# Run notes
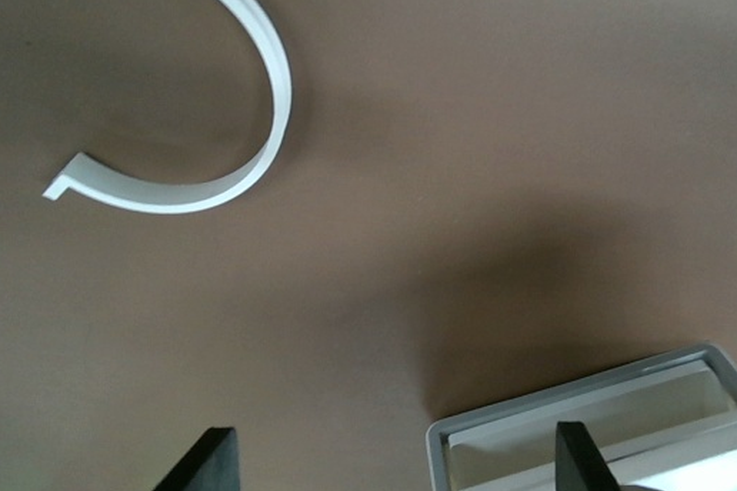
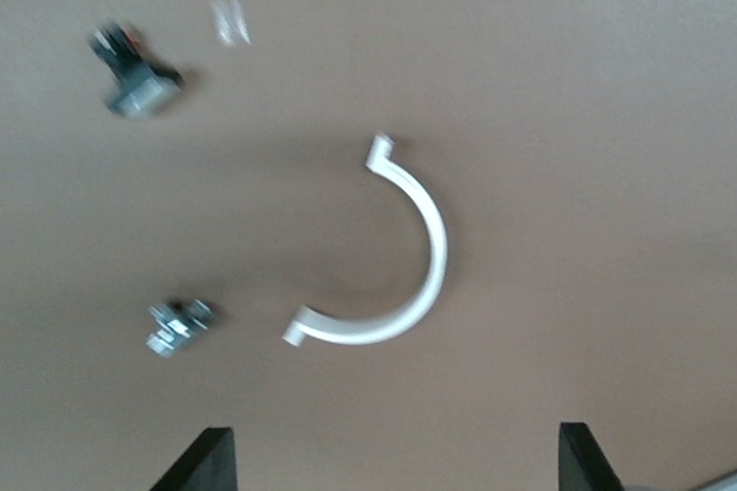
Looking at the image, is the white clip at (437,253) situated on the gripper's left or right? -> right
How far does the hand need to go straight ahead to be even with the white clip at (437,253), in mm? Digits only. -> 283
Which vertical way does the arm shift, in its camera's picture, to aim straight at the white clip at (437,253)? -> up
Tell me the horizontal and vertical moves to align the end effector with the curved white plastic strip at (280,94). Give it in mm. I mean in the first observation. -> left 81, up 127
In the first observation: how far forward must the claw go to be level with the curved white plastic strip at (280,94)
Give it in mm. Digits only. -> 174
